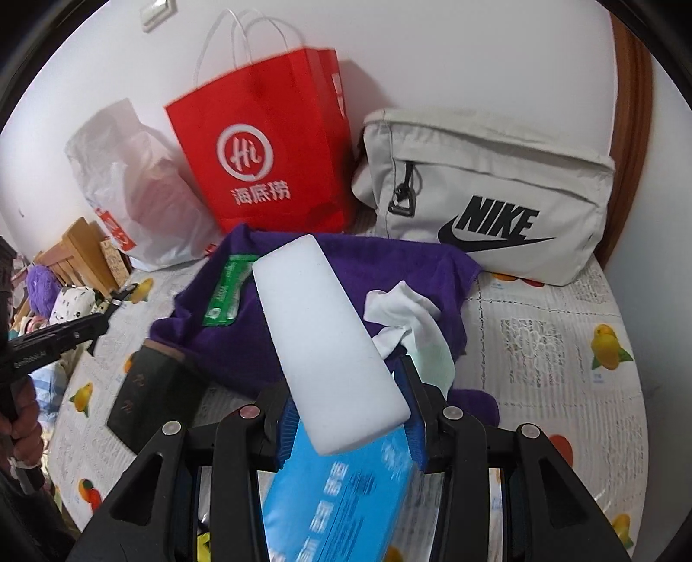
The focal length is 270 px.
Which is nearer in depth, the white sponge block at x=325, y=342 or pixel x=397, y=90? the white sponge block at x=325, y=342
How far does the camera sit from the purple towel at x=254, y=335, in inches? 11.4 in
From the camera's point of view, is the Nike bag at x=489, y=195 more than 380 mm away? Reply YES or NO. NO
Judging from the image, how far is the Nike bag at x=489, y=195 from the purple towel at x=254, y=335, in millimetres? 303 mm
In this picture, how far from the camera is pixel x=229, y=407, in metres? 0.238 m
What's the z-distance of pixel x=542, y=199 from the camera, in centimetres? 22.4 cm
